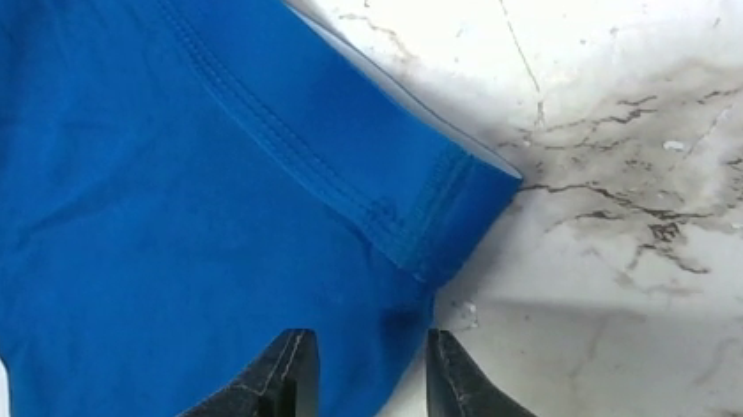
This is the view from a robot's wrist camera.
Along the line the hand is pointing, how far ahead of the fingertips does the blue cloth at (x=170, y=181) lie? roughly 6.7 cm
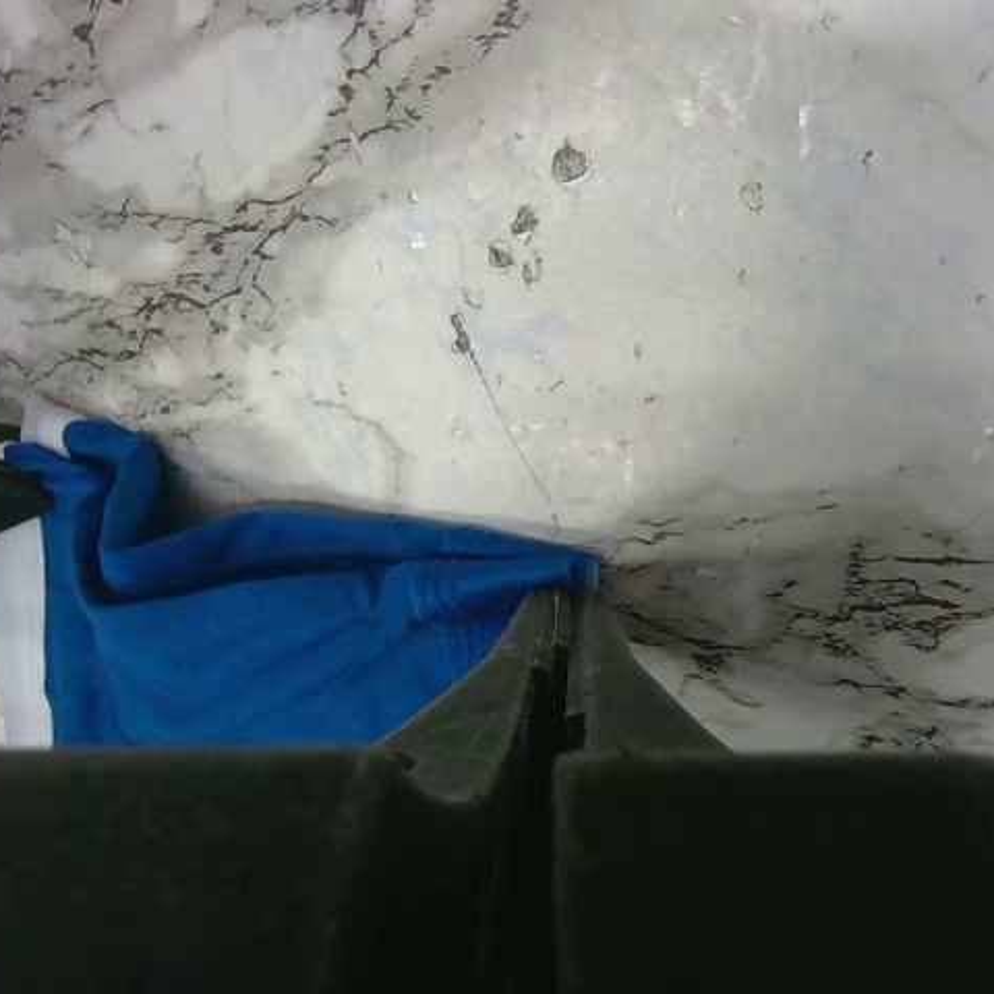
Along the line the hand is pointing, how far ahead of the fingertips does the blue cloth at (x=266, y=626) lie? roughly 1.9 cm
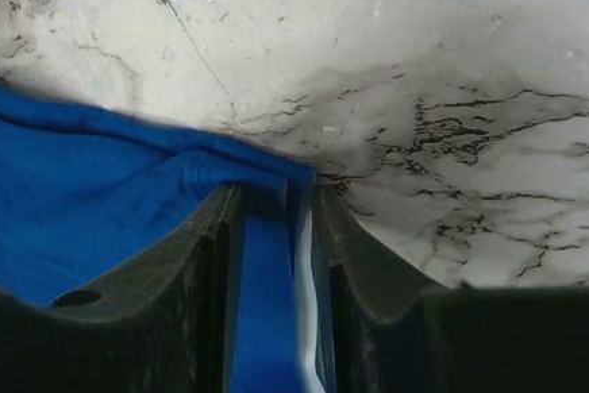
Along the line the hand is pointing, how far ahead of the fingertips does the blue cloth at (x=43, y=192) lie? roughly 2.5 cm
